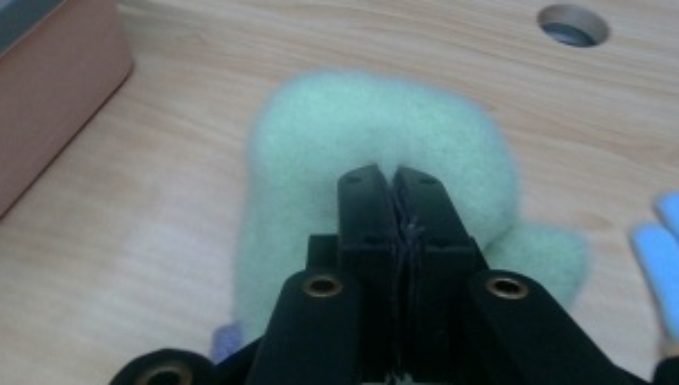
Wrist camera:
Question: Give me the range from the camera to the point at (646, 39).
Answer: 13.3 in or so.

Question: Tell me the distance from the camera to the point at (170, 139).
Answer: The depth is 10.9 in.

Question: I'd like the distance from the camera to the point at (179, 306).
Answer: The point at (179, 306) sits about 8.7 in away.

Question: For the point at (492, 50) and the point at (3, 193), whose distance to the camera is larger?
Answer: The point at (492, 50) sits farther back.

Question: Between the point at (59, 381) and the point at (419, 71), what's closest to the camera?
Answer: That would be the point at (59, 381).

